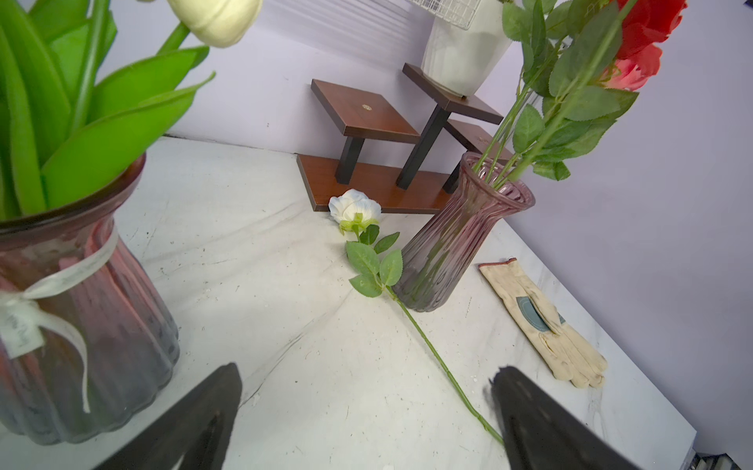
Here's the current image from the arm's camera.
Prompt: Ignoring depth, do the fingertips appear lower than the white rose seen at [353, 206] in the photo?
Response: Yes.

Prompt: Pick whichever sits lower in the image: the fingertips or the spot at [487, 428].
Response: The spot at [487, 428].

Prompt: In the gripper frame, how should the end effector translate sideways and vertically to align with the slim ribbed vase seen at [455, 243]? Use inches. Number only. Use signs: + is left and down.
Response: [-4.3, +3.1]

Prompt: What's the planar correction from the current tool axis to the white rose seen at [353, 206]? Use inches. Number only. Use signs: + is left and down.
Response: [+1.1, +3.1]

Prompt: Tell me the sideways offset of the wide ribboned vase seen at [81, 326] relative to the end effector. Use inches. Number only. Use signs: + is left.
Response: +6.0

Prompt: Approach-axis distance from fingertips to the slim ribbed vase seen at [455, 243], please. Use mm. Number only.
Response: 234

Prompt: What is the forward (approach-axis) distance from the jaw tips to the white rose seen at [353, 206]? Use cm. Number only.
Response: 35.6

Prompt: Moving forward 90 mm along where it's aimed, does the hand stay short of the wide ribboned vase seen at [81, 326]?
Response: No.

